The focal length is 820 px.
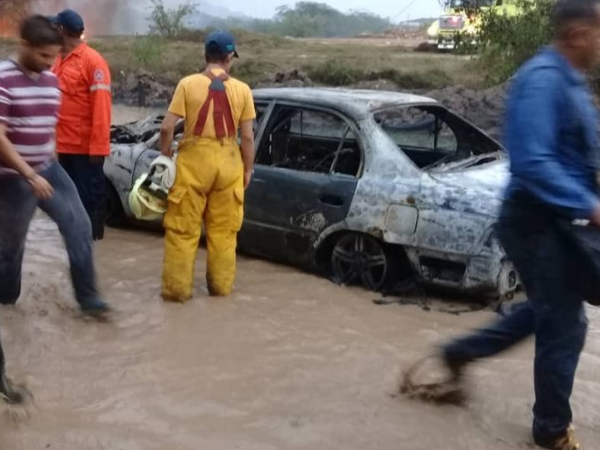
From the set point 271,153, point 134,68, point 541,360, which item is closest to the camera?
point 541,360

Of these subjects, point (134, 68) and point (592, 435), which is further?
point (134, 68)

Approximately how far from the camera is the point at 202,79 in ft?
17.0

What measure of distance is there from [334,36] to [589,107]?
1281 inches

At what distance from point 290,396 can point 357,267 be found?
186 centimetres

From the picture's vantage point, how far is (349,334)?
505 centimetres

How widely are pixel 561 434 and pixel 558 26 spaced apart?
1685mm

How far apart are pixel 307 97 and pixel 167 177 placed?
1.43 meters

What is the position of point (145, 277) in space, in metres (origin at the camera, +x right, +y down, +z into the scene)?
(-1.16, 0.39, 6.13)

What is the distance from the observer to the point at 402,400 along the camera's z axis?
407 centimetres

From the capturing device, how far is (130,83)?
22.8 metres

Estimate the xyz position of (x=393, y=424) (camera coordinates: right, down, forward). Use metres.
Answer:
(0.43, 0.93, 3.82)

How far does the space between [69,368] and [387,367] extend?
5.63 feet

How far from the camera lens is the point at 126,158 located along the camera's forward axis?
7.15 meters

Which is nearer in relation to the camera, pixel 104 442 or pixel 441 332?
pixel 104 442

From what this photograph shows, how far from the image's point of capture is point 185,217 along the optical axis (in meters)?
5.30

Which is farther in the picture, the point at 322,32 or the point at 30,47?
the point at 322,32

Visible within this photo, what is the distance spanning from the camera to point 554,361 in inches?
131

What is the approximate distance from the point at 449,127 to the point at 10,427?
13.7 feet

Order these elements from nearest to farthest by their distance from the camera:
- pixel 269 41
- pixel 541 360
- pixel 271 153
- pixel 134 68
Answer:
pixel 541 360 < pixel 271 153 < pixel 134 68 < pixel 269 41

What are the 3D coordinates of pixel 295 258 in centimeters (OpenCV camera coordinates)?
(-3, 25, 621)

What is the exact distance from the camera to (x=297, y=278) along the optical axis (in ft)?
20.2

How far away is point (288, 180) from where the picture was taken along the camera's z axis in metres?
6.12
